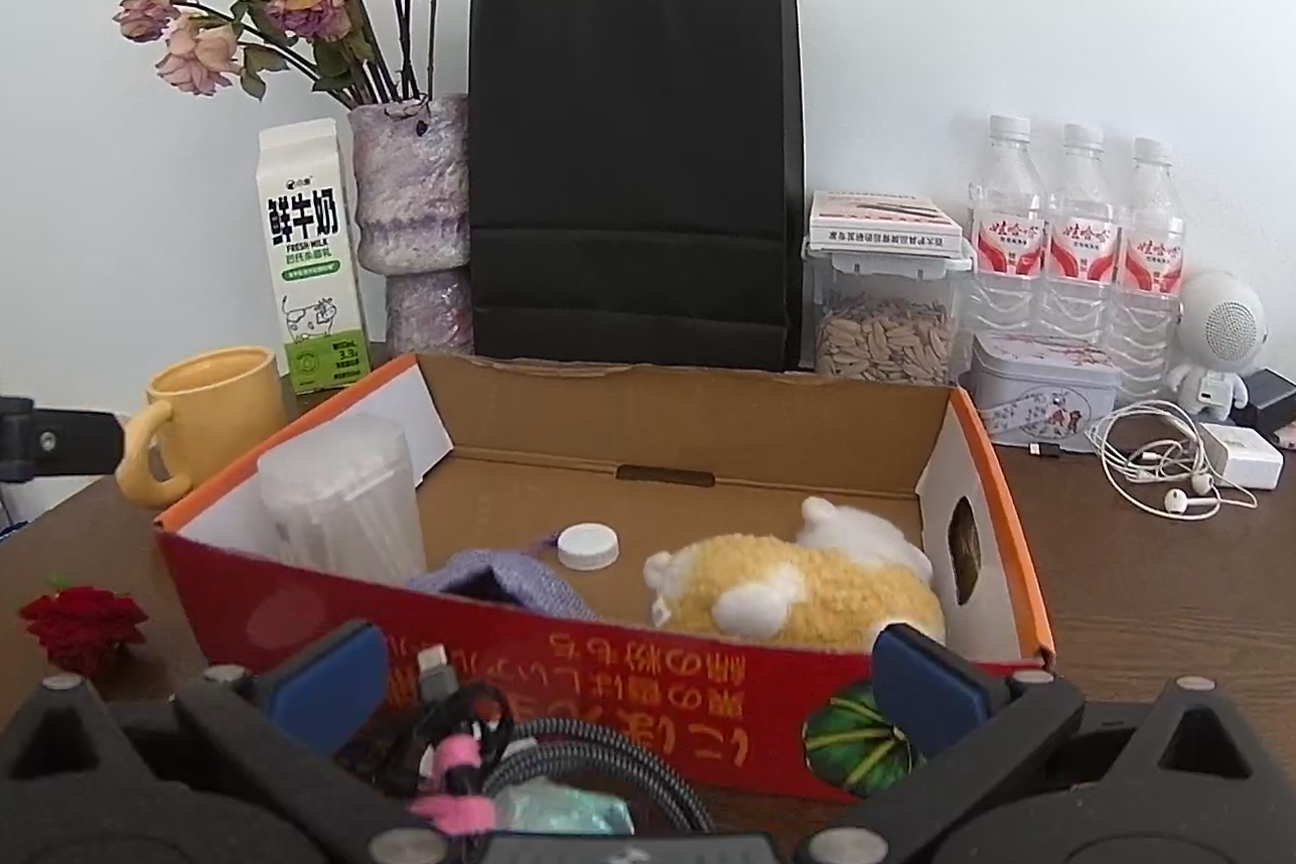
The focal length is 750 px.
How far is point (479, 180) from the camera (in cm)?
55.7
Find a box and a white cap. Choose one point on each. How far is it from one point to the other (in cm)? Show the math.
Box: at (308, 204), depth ≈ 55.4 cm
White cap: at (582, 545), depth ≈ 36.2 cm
Difference in the image plane ≈ 34.8 cm
Depth difference = 55.4 − 36.2 = 19.2 cm
Distance = √(difference in the image plane² + depth difference²) = √(34.8² + 19.2²) = 39.7 cm
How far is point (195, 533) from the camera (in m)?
0.279
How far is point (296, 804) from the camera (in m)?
0.060
